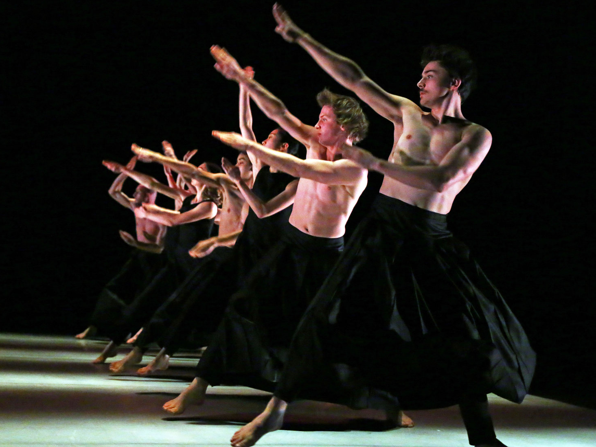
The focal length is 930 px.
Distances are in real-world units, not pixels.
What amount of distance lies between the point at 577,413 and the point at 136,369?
2559 mm

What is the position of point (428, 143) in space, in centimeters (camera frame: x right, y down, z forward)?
(39, -24, 279)

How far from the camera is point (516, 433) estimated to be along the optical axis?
10.9ft

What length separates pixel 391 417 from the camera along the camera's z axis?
336cm

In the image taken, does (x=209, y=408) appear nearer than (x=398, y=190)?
No

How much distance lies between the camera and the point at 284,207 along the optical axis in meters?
3.79

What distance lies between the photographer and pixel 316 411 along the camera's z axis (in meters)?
3.83

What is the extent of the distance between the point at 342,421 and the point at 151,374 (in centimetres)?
187

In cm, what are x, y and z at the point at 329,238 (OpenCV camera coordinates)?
(12, 6, 355)

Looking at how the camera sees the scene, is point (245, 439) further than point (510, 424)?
No

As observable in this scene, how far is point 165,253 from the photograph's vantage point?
6.41 metres

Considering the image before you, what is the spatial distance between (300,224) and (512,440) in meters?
1.10

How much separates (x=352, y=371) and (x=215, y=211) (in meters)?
3.27

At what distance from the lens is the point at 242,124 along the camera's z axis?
168 inches

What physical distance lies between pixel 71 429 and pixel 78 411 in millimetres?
466

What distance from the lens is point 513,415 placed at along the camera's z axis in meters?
3.89

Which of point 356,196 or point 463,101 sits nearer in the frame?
point 463,101

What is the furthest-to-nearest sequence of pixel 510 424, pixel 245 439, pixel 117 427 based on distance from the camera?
pixel 510 424
pixel 117 427
pixel 245 439

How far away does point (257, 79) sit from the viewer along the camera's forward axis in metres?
7.04

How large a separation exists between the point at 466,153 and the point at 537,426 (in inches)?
54.9

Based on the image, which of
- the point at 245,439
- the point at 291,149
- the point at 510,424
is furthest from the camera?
the point at 291,149

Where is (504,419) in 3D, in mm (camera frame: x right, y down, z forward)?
(826, 785, 3713)

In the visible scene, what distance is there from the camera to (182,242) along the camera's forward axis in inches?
245
